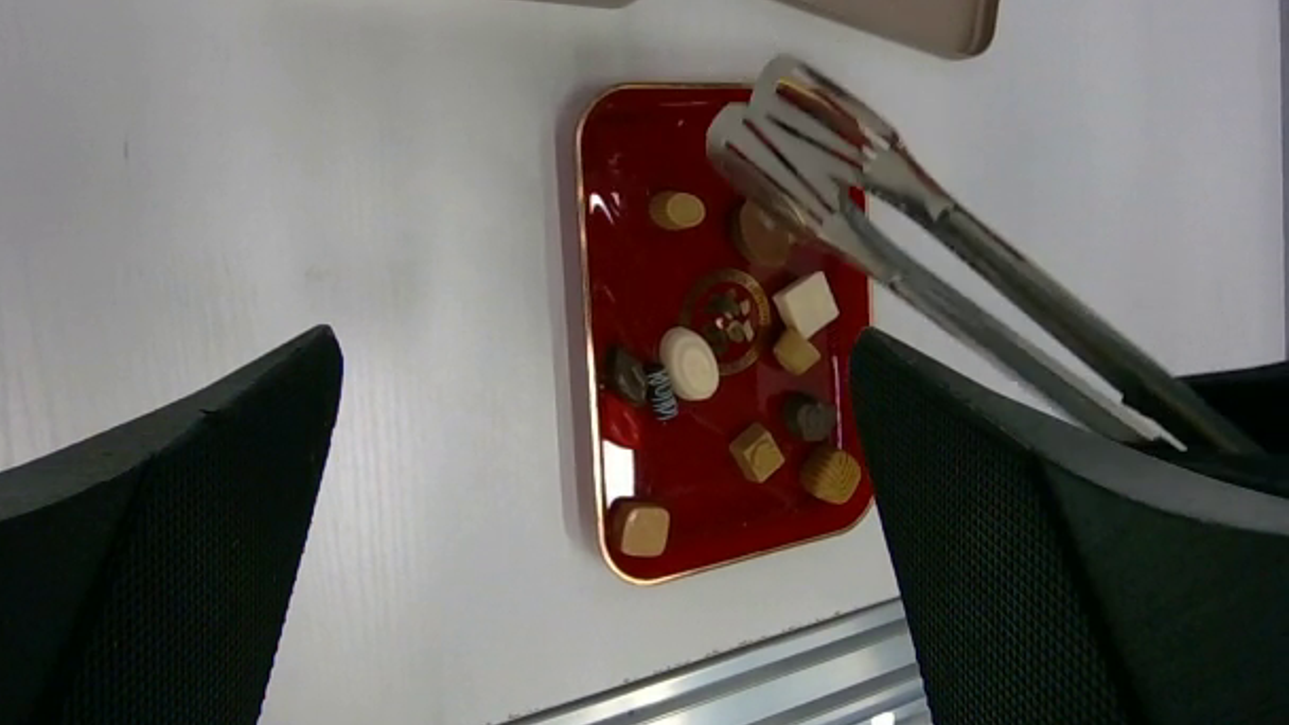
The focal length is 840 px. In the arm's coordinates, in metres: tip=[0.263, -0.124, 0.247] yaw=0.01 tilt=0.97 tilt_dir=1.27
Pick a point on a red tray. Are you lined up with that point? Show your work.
Red tray: at (649, 278)
Spot straight below the gripper: (381, 305)
Error right in the picture ≈ 0.129 m
Error up in the picture ≈ 0.012 m
Picture right, in the arm's axes = (cos(yaw), sin(yaw)) = (cos(0.01), sin(0.01)) = (1.000, 0.010)
Picture up, in the arm's axes = (-sin(yaw), cos(yaw)) = (-0.010, 1.000)
Move = error right · picture right + error up · picture up = 0.129 · (1.000, 0.010) + 0.012 · (-0.010, 1.000) = (0.129, 0.013) m
Target = tip + move = (0.263, -0.124) + (0.129, 0.013) = (0.392, -0.111) m
Length of the move = √(0.129² + 0.013²) = 0.130 m
Lined up (within 0.02 m)? 0.130 ≥ 0.02, so no
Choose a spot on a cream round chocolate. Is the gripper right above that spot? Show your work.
Cream round chocolate: at (687, 357)
Spot straight below the gripper: (381, 305)
Error right in the picture ≈ 0.145 m
Error up in the picture ≈ -0.027 m
Picture right, in the arm's axes = (cos(yaw), sin(yaw)) = (cos(0.01), sin(0.01)) = (1.000, 0.010)
Picture up, in the arm's axes = (-sin(yaw), cos(yaw)) = (-0.010, 1.000)
Move = error right · picture right + error up · picture up = 0.145 · (1.000, 0.010) + (-0.027) · (-0.010, 1.000) = (0.145, -0.026) m
Target = tip + move = (0.263, -0.124) + (0.145, -0.026) = (0.408, -0.150) m
Length of the move = √(0.145² + (-0.026)²) = 0.147 m
Lined up (within 0.02 m)? 0.147 ≥ 0.02, so no
